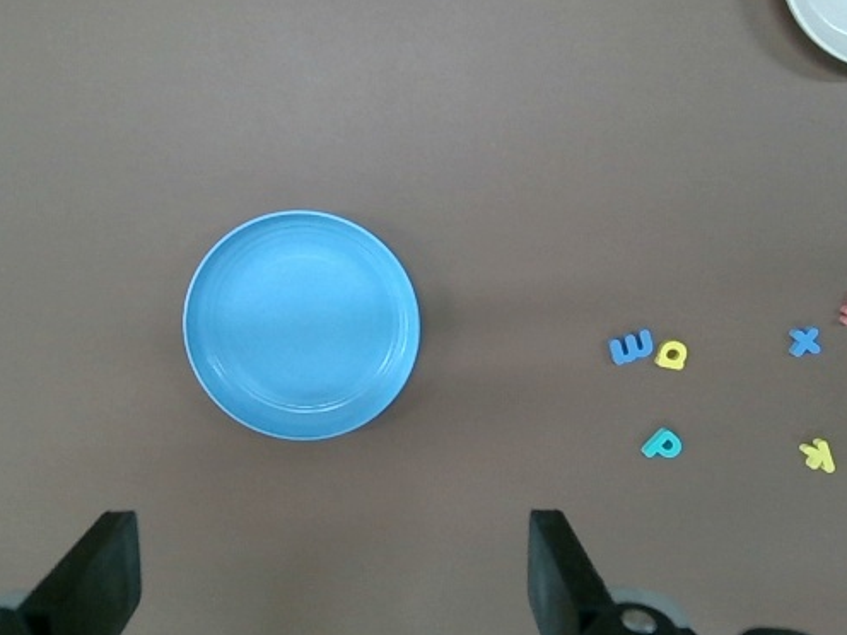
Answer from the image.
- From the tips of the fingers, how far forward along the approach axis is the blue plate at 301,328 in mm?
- 411 millimetres
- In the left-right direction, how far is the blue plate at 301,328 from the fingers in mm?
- 57 millimetres to the left
